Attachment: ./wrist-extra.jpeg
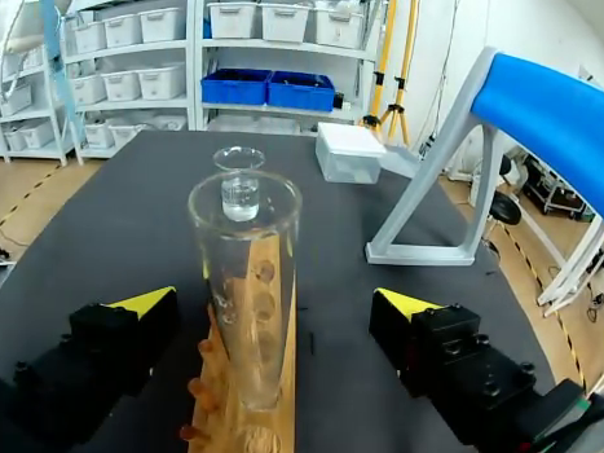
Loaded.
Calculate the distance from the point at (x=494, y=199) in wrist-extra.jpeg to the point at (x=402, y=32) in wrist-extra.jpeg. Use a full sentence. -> The Euclidean distance from the point at (x=494, y=199) in wrist-extra.jpeg to the point at (x=402, y=32) in wrist-extra.jpeg measures 4.8 feet.
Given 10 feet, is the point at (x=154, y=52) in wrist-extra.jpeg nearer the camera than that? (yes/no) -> yes
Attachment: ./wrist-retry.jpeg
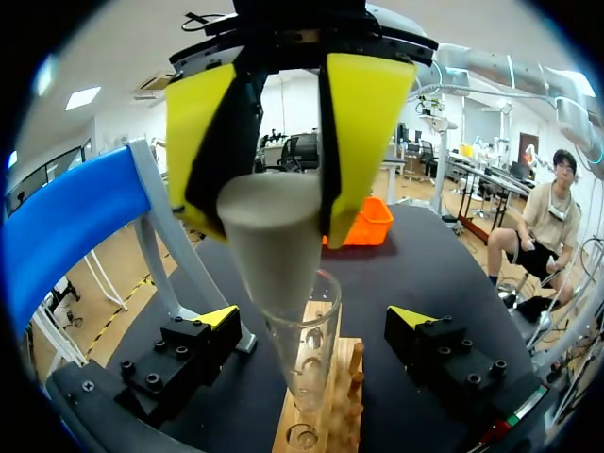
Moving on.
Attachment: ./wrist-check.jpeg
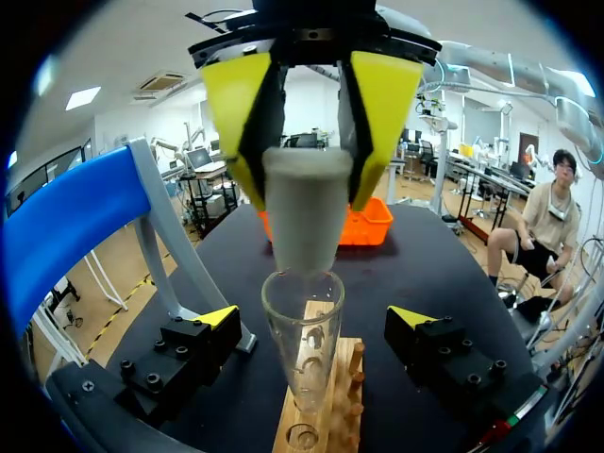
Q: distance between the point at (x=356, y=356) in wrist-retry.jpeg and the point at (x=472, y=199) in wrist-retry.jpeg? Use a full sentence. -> Taking depth into account, the point at (x=356, y=356) in wrist-retry.jpeg and the point at (x=472, y=199) in wrist-retry.jpeg are 13.9 feet apart.
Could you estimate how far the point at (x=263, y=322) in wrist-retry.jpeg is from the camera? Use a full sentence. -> The estimated depth of the point at (x=263, y=322) in wrist-retry.jpeg from the camera is 0.9 feet.
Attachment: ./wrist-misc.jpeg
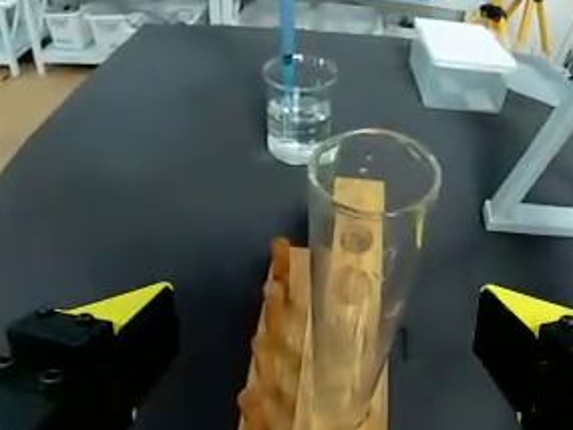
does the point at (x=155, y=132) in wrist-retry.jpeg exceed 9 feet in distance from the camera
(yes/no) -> yes
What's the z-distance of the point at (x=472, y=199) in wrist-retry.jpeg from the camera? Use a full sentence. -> The photo places the point at (x=472, y=199) in wrist-retry.jpeg at a depth of 9.7 feet.
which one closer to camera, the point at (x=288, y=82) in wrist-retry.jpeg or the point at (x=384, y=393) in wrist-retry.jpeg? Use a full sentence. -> Comparing the point at (x=288, y=82) in wrist-retry.jpeg and the point at (x=384, y=393) in wrist-retry.jpeg, the smaller distance from the camera belongs to the point at (x=384, y=393) in wrist-retry.jpeg.
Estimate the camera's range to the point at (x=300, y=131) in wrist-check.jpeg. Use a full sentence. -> From where the picture was taken, the point at (x=300, y=131) in wrist-check.jpeg is about 14.8 feet away.
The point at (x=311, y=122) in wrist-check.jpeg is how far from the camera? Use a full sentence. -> The camera sees the point at (x=311, y=122) in wrist-check.jpeg at a depth of 14.3 feet.
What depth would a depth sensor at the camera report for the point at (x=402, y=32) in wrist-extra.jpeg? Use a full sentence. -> Along the camera's viewing axis, the point at (x=402, y=32) in wrist-extra.jpeg is 5.5 feet out.
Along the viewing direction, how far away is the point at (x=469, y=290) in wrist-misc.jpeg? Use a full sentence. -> The point at (x=469, y=290) in wrist-misc.jpeg has a depth from the camera of 0.9 feet.
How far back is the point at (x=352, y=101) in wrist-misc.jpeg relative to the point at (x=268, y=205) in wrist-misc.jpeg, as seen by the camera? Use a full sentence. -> The depth gap between the point at (x=268, y=205) in wrist-misc.jpeg and the farther point at (x=352, y=101) in wrist-misc.jpeg is 0.4 feet.
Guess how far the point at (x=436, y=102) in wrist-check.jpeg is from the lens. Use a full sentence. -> Looking through the camera, the point at (x=436, y=102) in wrist-check.jpeg is about 4.9 feet away.
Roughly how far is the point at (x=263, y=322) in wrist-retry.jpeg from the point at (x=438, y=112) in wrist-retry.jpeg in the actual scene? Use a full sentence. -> The distance from the point at (x=263, y=322) in wrist-retry.jpeg to the point at (x=438, y=112) in wrist-retry.jpeg is 8.0 feet.
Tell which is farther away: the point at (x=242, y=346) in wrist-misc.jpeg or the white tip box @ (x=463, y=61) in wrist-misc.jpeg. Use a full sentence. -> Comparing how far the point at (x=242, y=346) in wrist-misc.jpeg and the white tip box @ (x=463, y=61) in wrist-misc.jpeg are from the camera, the farther is the white tip box @ (x=463, y=61) in wrist-misc.jpeg.
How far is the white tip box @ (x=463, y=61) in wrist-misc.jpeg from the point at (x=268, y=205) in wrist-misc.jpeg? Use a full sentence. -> A string stretched from the white tip box @ (x=463, y=61) in wrist-misc.jpeg to the point at (x=268, y=205) in wrist-misc.jpeg would measure 0.9 feet.
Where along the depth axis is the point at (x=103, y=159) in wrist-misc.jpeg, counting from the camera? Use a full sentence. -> Relative to the camera, the point at (x=103, y=159) in wrist-misc.jpeg sits at a depth of 1.3 feet.
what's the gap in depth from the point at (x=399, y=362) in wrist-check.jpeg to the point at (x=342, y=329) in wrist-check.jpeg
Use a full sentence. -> The camera's distance to the point at (x=342, y=329) in wrist-check.jpeg is greater than its distance to the point at (x=399, y=362) in wrist-check.jpeg by 0.2 feet.
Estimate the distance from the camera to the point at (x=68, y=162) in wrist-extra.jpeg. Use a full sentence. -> As far as I can tell, the point at (x=68, y=162) in wrist-extra.jpeg is 5.9 feet from the camera.
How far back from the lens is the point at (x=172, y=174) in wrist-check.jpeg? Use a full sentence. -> The distance from the camera to the point at (x=172, y=174) in wrist-check.jpeg is 7.8 feet.
